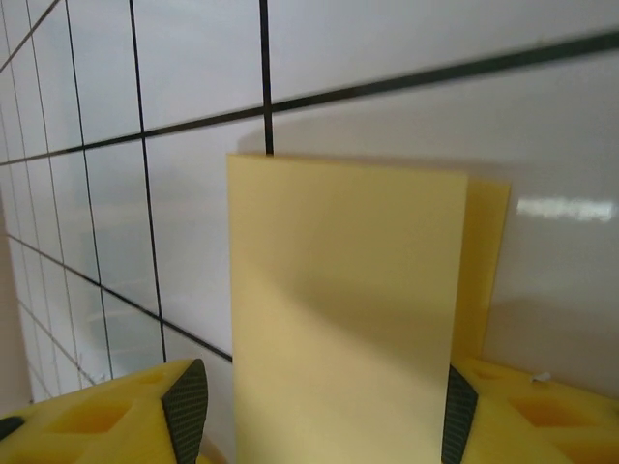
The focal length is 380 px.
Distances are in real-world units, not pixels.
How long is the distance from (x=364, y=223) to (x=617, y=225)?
0.053 m

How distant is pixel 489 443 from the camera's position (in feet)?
0.208

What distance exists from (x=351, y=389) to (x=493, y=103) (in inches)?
3.35

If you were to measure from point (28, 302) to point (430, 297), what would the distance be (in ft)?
1.959

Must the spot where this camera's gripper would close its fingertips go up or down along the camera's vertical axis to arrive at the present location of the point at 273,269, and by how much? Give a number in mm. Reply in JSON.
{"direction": "up", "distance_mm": 23}

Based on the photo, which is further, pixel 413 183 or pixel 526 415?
pixel 413 183

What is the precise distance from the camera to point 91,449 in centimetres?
5.7

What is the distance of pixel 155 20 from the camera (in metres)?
0.171

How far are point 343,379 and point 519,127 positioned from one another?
0.083 m

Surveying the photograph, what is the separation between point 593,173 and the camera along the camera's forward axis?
69 mm

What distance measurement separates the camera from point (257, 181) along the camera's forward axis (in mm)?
124

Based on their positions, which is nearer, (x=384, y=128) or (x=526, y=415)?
(x=526, y=415)

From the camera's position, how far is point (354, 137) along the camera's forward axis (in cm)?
10.4

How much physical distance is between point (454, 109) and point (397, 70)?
1.8 cm

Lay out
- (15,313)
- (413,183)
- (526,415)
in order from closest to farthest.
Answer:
(526,415), (413,183), (15,313)

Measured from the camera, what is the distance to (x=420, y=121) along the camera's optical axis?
0.296ft

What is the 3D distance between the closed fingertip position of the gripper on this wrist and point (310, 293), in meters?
0.032

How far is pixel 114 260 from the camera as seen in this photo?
0.251 metres

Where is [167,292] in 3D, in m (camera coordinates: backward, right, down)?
(-0.200, -0.074, 0.030)

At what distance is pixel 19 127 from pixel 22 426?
0.446 m

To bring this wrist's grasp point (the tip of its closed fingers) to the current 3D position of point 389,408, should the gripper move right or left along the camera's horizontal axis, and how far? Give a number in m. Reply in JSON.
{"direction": "right", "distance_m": 0.020}

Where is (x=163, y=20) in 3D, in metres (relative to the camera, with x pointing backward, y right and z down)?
(-0.165, -0.063, -0.094)

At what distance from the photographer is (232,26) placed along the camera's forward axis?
0.438ft

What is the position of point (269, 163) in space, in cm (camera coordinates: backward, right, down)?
(-11.9, -1.2, -2.2)

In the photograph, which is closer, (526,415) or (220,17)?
(526,415)

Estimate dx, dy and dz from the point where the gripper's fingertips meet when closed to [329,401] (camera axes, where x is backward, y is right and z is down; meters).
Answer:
(-0.029, 0.004, 0.019)

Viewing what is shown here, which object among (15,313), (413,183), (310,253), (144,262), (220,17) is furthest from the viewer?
(15,313)
